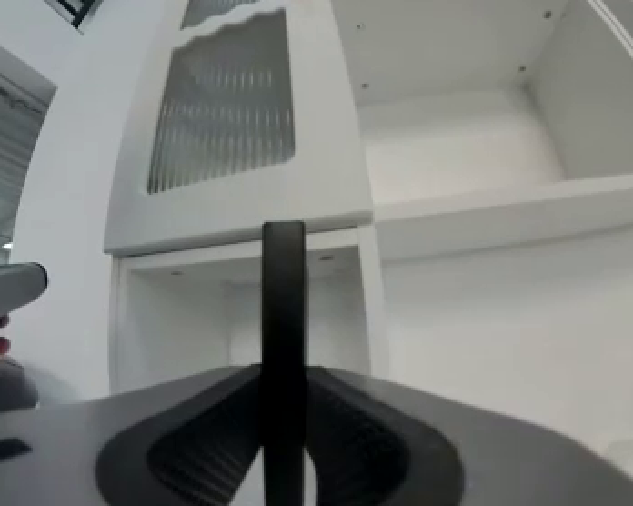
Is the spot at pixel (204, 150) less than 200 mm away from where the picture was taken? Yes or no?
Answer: no
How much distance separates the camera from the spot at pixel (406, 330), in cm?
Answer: 42.9 cm
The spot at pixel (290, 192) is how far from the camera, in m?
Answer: 0.223 m
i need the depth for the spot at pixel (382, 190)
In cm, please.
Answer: 47.6 cm
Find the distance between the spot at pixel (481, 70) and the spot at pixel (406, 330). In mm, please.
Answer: 485 mm
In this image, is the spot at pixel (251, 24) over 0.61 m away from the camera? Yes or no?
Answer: no
